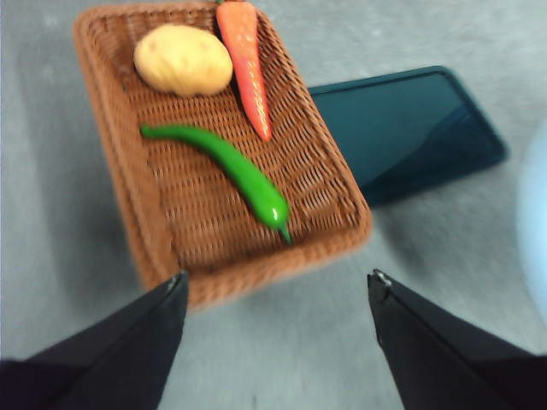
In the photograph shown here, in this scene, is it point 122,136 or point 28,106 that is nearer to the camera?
point 122,136

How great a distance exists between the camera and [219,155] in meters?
0.358

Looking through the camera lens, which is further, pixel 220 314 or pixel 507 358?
pixel 220 314

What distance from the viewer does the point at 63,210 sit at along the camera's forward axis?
0.336m

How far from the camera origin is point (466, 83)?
21.86 inches

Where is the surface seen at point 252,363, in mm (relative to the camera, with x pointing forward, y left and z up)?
(322, 23, -131)

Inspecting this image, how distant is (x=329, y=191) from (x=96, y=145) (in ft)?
0.738

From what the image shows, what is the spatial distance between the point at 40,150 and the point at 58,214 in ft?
0.222

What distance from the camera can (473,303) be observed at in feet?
1.305

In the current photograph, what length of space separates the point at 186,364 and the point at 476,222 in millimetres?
346

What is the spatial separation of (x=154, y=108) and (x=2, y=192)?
0.497 ft

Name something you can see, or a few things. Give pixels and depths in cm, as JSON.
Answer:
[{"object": "potato", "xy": [184, 58], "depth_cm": 36.1}, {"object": "pepper", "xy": [242, 173], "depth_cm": 34.9}, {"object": "carrot", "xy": [249, 60], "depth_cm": 38.9}]

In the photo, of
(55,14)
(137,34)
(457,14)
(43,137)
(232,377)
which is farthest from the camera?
(457,14)

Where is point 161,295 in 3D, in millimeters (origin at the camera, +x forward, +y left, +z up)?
(109, 33, -25)

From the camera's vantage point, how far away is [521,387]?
0.062 m

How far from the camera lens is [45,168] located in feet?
1.142

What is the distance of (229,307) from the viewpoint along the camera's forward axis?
0.336m

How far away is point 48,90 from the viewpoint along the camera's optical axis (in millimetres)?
382
